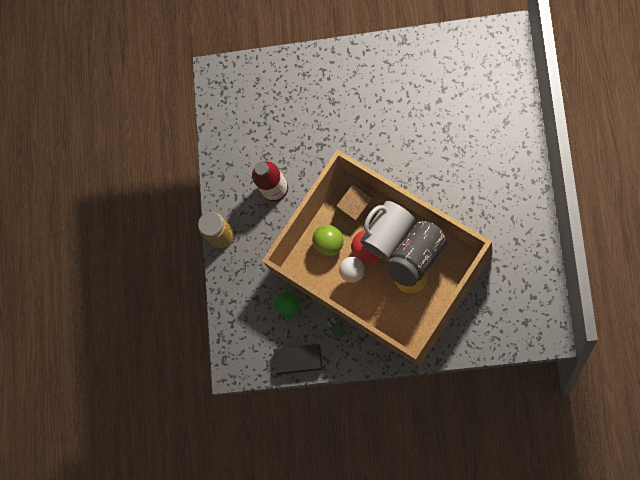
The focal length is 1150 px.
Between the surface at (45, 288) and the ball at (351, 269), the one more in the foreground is the ball at (351, 269).
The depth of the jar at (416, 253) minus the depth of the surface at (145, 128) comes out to -1.1 m.
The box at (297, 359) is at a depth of 2.6 m.
